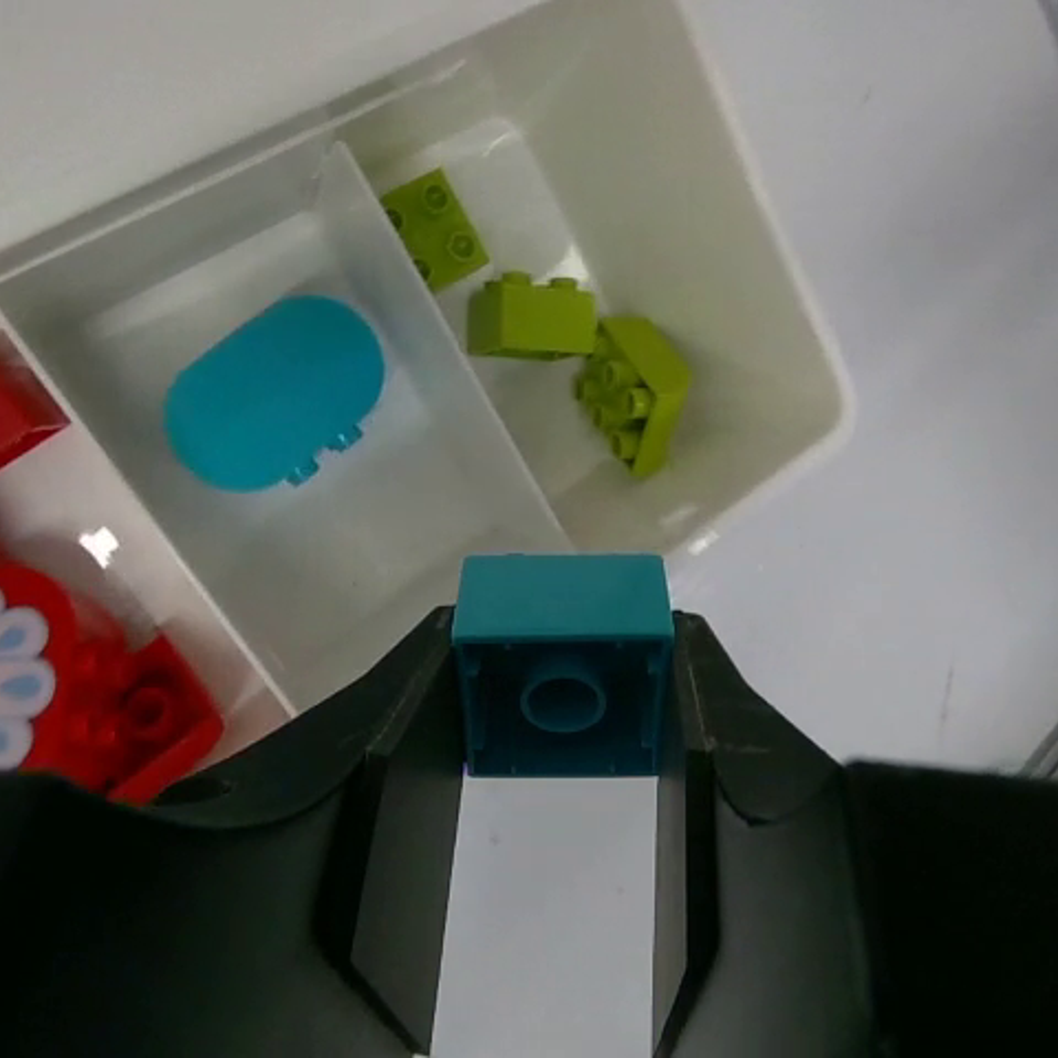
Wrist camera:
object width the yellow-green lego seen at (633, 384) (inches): 1.4
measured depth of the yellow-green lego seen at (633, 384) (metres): 0.274
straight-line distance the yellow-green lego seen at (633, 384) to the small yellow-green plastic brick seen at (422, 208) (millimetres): 83
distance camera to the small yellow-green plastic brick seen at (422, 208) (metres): 0.260
